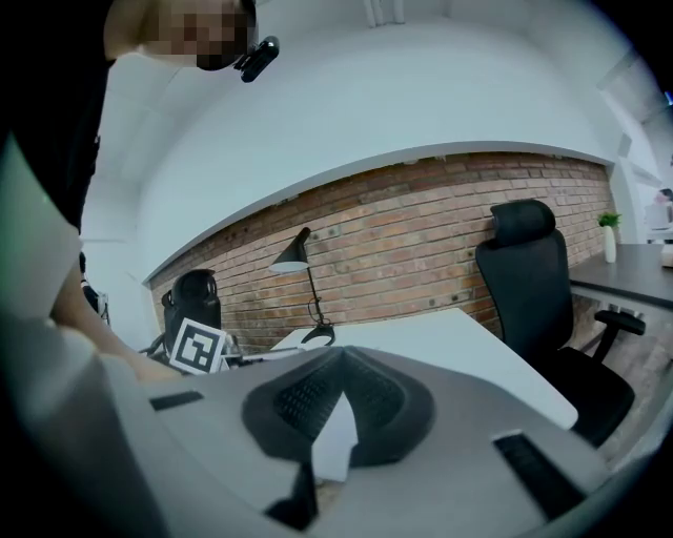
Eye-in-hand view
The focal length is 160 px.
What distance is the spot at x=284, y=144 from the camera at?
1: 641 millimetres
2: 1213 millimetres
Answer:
1
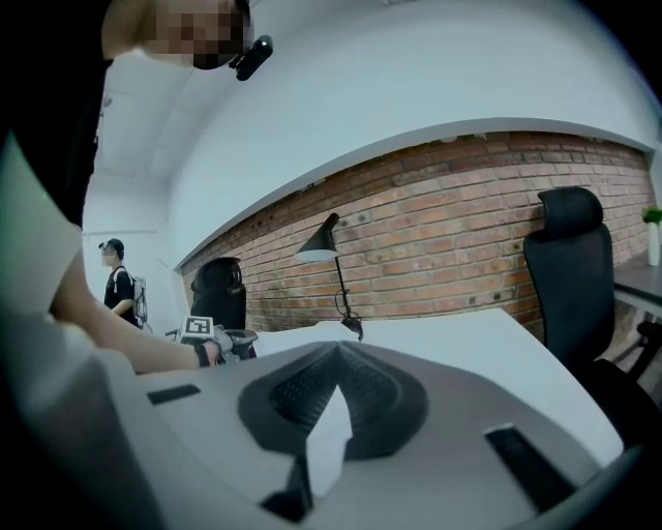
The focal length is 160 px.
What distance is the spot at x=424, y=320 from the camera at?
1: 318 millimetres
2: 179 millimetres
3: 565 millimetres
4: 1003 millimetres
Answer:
3
